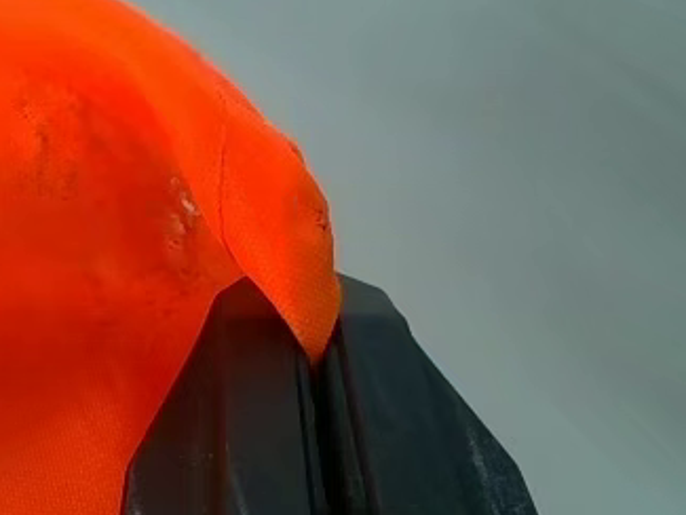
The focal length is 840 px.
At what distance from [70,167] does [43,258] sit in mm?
13

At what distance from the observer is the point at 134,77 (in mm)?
86

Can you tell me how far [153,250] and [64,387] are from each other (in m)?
0.021

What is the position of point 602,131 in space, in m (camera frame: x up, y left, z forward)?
(0.032, -0.065, 0.224)

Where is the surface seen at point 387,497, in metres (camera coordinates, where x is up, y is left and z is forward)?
(-0.018, -0.003, 0.062)

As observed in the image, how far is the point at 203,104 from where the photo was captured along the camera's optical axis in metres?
0.078

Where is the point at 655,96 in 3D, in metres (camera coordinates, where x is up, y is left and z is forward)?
(0.044, -0.083, 0.238)

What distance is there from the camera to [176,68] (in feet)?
0.268

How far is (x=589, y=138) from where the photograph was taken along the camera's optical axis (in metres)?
0.221

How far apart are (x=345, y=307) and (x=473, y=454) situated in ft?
0.054

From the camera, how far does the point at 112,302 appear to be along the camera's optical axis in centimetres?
10.6

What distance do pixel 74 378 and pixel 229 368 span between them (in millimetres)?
43

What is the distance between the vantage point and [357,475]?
64 mm

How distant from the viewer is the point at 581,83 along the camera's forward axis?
23.3cm

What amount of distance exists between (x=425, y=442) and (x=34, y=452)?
5.4cm

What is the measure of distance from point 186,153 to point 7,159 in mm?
32

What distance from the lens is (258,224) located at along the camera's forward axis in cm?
7.4

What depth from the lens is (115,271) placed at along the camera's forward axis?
10.5 cm
